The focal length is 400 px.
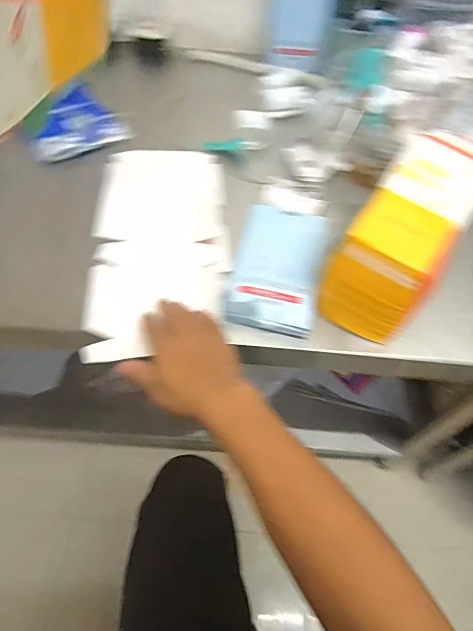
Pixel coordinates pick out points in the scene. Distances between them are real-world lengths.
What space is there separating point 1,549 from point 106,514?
0.24 metres

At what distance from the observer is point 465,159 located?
0.47 meters

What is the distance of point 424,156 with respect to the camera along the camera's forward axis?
1.625ft

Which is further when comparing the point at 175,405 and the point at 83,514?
the point at 83,514

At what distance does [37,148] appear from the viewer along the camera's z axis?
0.66 m

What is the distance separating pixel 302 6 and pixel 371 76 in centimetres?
35.9

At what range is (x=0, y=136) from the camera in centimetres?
39.7

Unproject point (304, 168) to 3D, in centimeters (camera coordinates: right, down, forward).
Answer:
(12.1, -26.2, 70.4)

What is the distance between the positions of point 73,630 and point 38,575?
15.1cm

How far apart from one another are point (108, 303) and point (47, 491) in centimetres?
78.4

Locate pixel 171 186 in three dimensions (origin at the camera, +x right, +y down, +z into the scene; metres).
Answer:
(-0.103, -0.208, 0.638)

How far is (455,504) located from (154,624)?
88.1 centimetres

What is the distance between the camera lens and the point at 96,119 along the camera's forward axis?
721 mm

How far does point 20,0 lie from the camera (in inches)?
13.22

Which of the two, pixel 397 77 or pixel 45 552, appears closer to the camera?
pixel 397 77

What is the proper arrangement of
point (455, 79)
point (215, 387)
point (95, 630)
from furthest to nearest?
1. point (95, 630)
2. point (455, 79)
3. point (215, 387)

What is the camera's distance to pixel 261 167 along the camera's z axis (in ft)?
2.29

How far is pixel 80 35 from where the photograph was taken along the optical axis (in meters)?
0.42

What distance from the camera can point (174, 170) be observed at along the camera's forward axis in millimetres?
662

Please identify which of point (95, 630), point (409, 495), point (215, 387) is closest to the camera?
point (215, 387)

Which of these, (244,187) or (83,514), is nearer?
(244,187)

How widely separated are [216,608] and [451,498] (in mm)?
813

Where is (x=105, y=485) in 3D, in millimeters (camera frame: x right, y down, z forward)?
(-351, 451, 1110)
